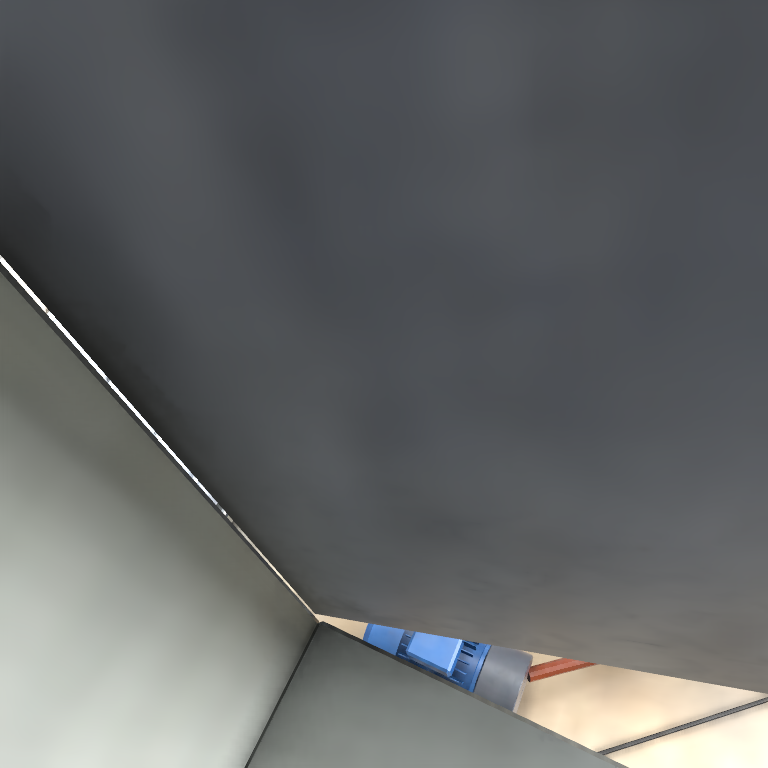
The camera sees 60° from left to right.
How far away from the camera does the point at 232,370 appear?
0.692 ft

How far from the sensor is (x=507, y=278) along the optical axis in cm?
15.1

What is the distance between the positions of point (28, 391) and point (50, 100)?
9.3 centimetres

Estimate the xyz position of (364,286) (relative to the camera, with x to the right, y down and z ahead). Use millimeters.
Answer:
(-5, -24, 163)

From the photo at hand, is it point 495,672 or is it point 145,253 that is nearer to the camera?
point 145,253

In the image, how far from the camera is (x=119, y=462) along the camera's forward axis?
0.24 meters

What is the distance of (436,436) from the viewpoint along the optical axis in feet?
0.72

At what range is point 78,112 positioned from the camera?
13.6 cm

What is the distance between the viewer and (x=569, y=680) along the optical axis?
1.59 m

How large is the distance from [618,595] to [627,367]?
18.3 centimetres

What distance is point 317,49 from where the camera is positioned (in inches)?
4.48

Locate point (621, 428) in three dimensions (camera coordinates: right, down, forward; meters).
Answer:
(0.069, 0.013, 0.192)

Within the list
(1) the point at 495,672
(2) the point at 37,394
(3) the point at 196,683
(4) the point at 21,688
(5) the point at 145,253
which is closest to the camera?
(5) the point at 145,253

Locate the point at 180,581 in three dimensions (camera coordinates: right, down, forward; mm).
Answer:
(-91, 88, 295)

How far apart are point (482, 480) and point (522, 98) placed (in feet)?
0.50

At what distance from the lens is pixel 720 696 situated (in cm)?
151.9

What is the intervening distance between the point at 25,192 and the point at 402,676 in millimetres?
373

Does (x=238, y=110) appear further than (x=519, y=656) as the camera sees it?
No

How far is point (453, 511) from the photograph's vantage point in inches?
10.57

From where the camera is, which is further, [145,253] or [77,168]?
[145,253]

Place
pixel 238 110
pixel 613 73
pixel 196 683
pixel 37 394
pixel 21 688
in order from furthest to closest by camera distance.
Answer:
pixel 196 683 > pixel 21 688 > pixel 37 394 > pixel 238 110 > pixel 613 73

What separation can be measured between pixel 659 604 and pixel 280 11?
11.75 inches

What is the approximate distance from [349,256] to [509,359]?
0.171ft
